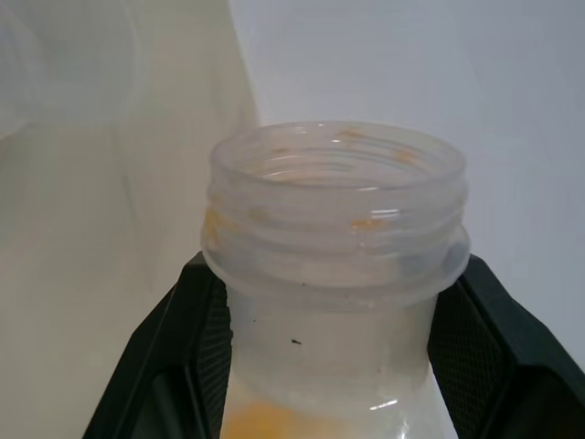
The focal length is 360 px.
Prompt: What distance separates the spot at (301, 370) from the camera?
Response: The depth is 7.8 centimetres.

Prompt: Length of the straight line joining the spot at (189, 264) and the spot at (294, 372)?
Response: It's about 3.3 centimetres.

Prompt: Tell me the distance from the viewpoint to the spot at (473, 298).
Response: Close to 6.6 centimetres.

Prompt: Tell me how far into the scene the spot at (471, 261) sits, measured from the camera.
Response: The spot at (471, 261) sits about 7.3 centimetres away.

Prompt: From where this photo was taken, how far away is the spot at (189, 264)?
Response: 7.4 centimetres or so.

